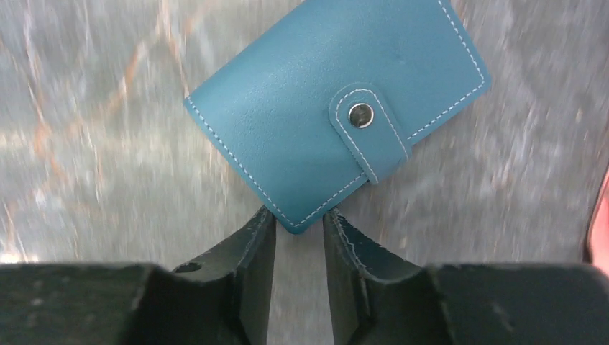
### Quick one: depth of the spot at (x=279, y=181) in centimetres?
Approximately 12.4 centimeters.

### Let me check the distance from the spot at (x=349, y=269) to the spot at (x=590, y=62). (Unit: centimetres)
Approximately 17.0 centimeters.

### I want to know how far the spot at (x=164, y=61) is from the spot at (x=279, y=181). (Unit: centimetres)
Approximately 7.5 centimeters.

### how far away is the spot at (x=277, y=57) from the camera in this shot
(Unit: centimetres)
Approximately 11.2 centimeters.

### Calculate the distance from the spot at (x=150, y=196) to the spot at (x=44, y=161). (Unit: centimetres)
Approximately 4.9 centimeters.

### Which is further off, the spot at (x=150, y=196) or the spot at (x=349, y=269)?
The spot at (x=150, y=196).

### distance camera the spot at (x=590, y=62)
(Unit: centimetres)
Approximately 15.1 centimeters.

